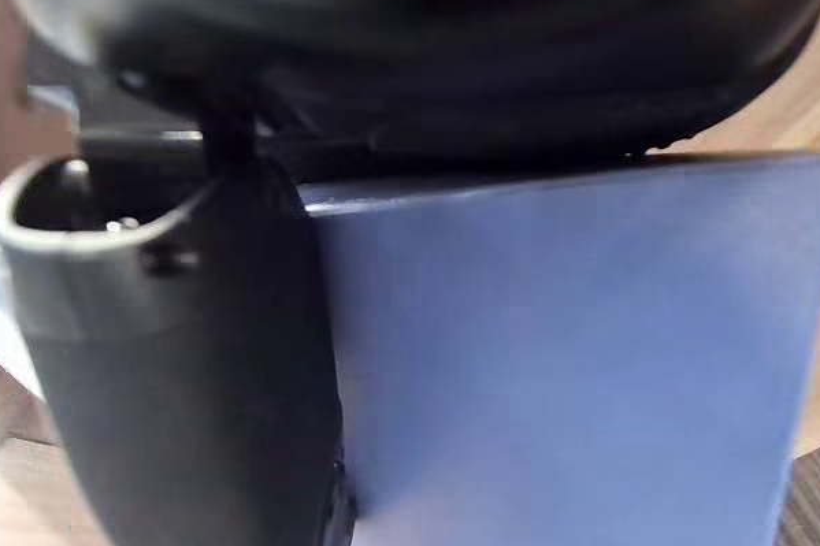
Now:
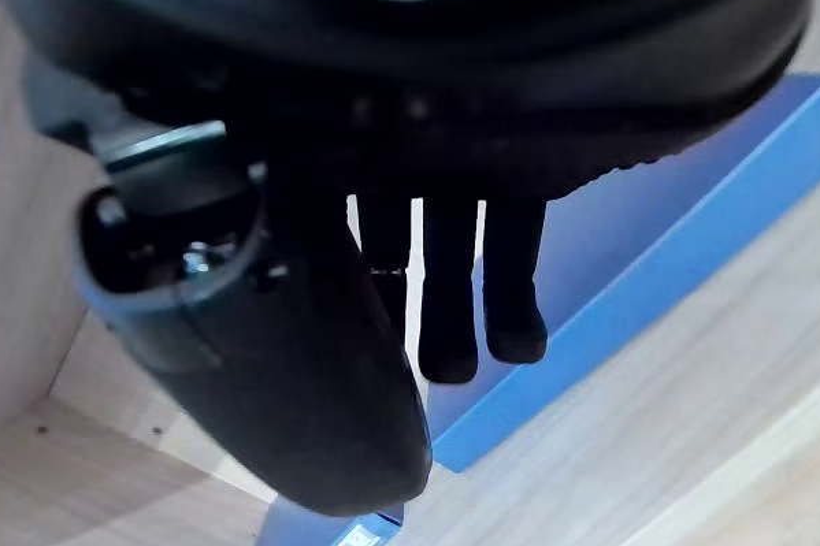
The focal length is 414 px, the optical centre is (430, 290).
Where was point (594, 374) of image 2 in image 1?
hidden
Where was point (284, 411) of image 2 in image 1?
on the gripper
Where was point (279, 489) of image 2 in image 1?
on the gripper
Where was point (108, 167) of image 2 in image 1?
on the gripper
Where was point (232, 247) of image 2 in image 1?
on the gripper
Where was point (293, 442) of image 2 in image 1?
on the gripper
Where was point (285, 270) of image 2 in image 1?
on the gripper
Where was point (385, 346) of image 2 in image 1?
on the gripper
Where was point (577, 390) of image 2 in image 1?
hidden
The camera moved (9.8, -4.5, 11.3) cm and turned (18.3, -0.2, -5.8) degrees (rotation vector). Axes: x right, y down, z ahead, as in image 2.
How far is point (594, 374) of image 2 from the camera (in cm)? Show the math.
In image 1: hidden, so can't triangulate
Depth by eye ≈ 25.7 cm
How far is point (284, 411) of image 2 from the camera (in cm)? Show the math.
In image 1: it moves with the camera, so can't triangulate
Depth by eye ≈ 6.2 cm
